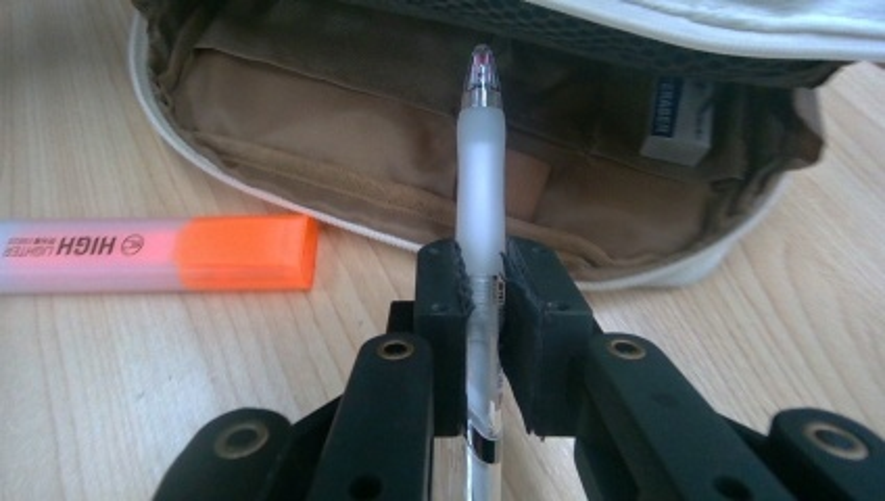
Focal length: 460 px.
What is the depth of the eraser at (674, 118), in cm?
14.3
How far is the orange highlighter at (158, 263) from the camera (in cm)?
14.3
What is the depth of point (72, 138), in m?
0.18
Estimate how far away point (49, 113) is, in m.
0.18
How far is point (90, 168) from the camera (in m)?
0.17
